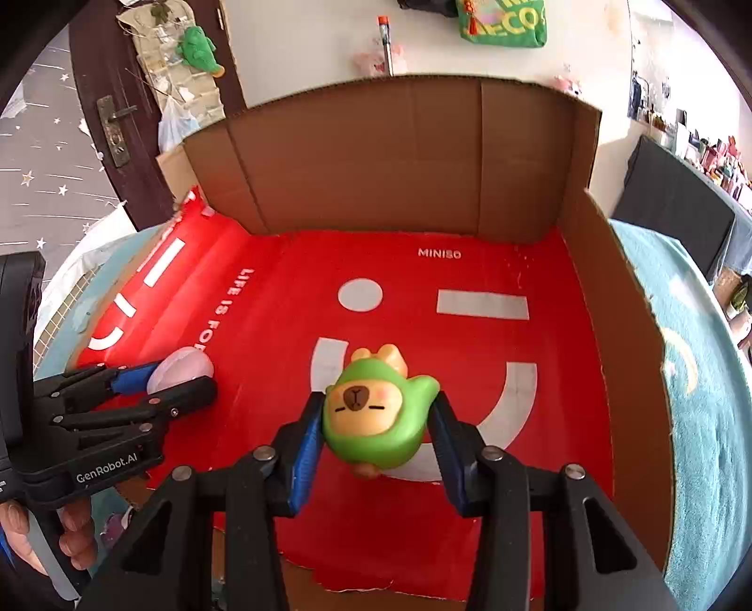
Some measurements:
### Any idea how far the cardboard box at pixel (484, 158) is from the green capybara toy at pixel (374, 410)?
about 186 millimeters

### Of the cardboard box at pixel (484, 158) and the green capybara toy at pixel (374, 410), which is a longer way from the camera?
the cardboard box

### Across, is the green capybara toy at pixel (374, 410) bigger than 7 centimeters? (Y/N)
N

